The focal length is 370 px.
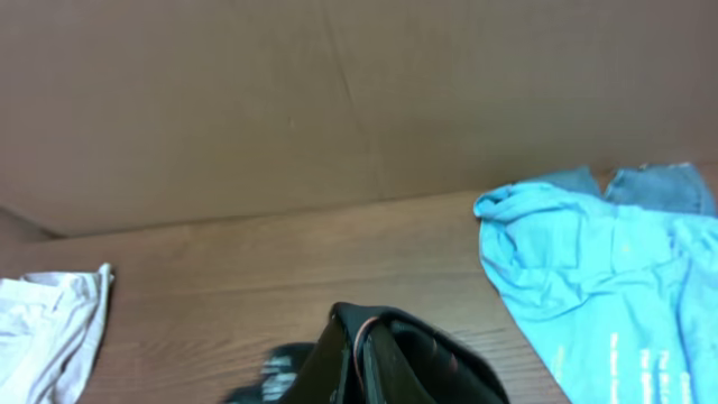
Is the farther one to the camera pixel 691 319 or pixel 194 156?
pixel 194 156

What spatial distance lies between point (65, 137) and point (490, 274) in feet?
2.384

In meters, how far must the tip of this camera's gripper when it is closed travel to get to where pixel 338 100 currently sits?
0.459

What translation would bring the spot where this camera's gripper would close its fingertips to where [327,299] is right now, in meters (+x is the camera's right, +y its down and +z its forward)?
(-0.049, 0.135, 0.533)

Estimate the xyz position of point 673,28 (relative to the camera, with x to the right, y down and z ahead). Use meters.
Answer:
(0.370, -0.200, 0.420)

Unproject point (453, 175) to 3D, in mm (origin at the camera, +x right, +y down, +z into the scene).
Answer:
(174, -44, 647)

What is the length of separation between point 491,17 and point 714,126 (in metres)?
0.407

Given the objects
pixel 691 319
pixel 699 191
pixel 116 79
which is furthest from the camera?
pixel 699 191

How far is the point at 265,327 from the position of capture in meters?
0.625

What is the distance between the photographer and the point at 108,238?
854 mm

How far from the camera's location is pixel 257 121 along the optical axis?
21.82 inches

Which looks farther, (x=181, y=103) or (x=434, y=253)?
(x=434, y=253)

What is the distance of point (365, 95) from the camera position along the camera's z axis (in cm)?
50.9

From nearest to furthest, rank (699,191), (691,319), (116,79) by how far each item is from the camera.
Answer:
(691,319), (116,79), (699,191)

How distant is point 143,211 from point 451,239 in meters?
0.643

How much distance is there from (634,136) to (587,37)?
22.2 cm

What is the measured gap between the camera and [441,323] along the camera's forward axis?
1.830 ft

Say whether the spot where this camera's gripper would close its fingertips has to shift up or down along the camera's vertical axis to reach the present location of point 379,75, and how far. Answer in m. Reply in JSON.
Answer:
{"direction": "up", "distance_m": 0.200}

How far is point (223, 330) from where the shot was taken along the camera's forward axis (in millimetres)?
640

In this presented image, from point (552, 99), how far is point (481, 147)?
12.3 centimetres

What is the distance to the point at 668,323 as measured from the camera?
0.438 metres

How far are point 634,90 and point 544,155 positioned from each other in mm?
148

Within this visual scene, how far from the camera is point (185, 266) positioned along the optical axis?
0.748 metres

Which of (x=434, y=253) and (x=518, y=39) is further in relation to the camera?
(x=434, y=253)

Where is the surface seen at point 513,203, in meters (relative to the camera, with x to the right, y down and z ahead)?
(0.248, 0.005, 0.572)

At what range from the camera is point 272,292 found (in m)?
0.662

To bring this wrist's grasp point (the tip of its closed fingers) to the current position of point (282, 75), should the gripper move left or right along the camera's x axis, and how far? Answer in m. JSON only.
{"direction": "left", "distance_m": 0.098}
